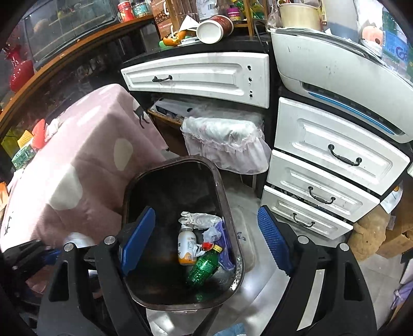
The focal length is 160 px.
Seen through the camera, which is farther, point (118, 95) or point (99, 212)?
point (118, 95)

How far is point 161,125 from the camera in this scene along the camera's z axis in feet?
2.925

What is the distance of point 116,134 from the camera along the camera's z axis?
25.5cm

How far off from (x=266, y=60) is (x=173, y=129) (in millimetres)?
619

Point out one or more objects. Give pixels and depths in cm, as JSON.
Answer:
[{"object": "white bottle", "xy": [186, 247], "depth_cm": 45.6}, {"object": "frilled cover", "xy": [227, 139], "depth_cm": 51.9}, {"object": "green bottle", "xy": [204, 266], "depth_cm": 41.6}]

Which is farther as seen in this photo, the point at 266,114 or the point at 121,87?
the point at 266,114

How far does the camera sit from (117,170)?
276mm

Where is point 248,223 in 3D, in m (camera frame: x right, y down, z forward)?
(0.204, 0.278, 0.740)

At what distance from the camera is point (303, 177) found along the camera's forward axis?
17.55 inches

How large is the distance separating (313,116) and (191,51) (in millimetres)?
383

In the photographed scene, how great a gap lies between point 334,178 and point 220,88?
0.437 m

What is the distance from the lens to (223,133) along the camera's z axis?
51.3 cm

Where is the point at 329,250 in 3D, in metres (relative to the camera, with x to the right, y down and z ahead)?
(0.071, 0.049, 0.063)

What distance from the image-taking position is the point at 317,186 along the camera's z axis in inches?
16.72

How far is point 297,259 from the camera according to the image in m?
0.061

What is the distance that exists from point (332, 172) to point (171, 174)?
0.465 m

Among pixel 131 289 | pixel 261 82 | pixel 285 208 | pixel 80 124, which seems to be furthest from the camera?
pixel 285 208

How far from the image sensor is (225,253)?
0.405 m
